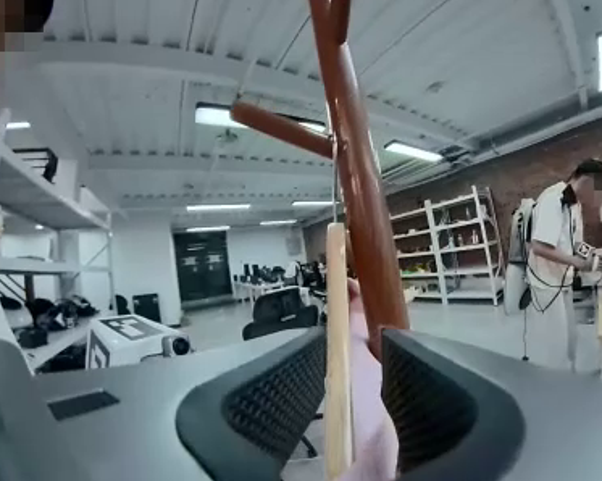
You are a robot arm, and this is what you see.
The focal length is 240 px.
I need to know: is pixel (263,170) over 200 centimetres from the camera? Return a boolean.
true

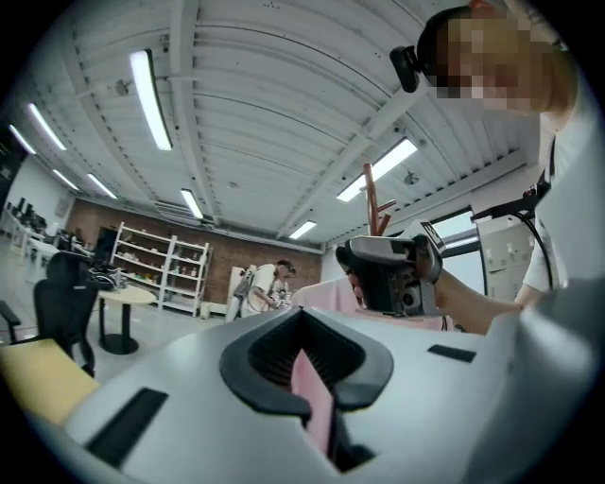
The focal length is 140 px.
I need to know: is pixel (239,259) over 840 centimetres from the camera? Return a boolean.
false

